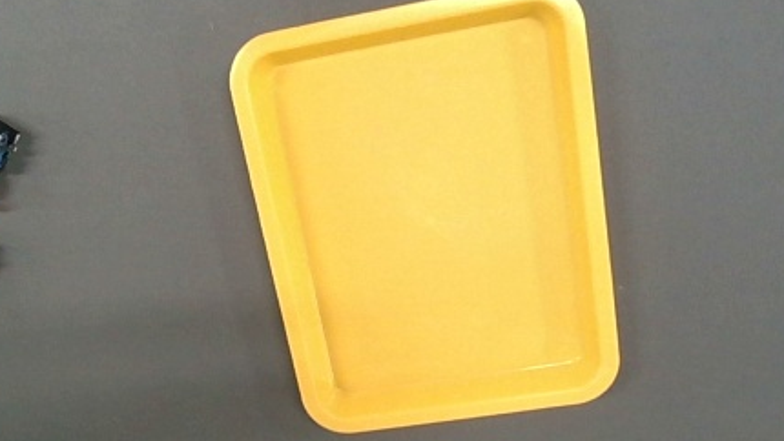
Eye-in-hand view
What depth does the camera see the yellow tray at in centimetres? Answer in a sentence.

Looking through the camera, the yellow tray is about 56.3 centimetres away.

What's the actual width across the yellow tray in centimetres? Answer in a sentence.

The yellow tray is approximately 26.3 centimetres in width.

